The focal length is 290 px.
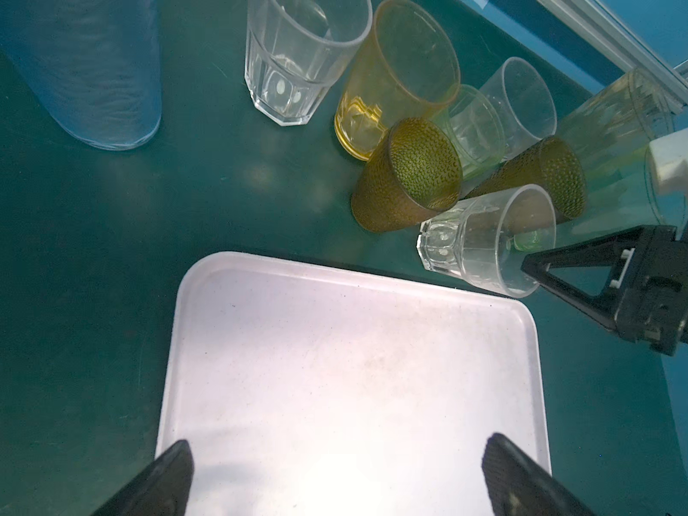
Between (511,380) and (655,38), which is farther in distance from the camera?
(655,38)

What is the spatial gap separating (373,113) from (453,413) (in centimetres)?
26.6

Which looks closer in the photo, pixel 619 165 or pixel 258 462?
pixel 258 462

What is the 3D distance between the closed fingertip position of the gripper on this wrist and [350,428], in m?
0.153

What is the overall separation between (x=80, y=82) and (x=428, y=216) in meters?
0.214

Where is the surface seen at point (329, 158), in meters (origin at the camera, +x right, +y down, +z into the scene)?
(-0.015, -0.086, 0.281)

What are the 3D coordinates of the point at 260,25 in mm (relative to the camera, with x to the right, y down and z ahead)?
(-54, -139, 198)

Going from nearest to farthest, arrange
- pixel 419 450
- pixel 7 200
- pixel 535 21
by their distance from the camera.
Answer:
pixel 7 200 → pixel 419 450 → pixel 535 21

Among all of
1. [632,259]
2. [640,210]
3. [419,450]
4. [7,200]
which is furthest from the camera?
[640,210]

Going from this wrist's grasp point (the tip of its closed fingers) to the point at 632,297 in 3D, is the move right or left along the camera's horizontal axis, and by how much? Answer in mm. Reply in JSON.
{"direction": "right", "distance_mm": 187}

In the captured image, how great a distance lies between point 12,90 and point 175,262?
0.135m

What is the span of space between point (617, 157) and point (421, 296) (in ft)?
0.754

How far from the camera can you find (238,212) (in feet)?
0.752

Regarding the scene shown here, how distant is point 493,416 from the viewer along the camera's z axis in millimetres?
297

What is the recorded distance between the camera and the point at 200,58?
24.7 cm

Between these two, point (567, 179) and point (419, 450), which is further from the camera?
point (567, 179)

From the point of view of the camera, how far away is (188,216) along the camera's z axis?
0.212 meters

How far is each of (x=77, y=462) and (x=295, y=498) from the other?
0.445ft

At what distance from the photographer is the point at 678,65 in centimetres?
56.6

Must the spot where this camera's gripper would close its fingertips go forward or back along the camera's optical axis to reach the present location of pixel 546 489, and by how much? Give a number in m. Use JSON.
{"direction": "back", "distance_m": 0.023}

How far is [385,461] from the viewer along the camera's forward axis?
232mm

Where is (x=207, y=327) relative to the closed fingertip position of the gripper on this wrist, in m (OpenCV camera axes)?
(-0.092, -0.013, 0.107)

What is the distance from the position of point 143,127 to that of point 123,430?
0.593 feet

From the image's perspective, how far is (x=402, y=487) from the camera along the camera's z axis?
233mm

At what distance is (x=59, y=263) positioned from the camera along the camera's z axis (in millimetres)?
172

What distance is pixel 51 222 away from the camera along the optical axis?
0.575 ft

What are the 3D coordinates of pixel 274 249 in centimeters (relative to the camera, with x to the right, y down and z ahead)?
(-5.7, -0.5, 23.5)
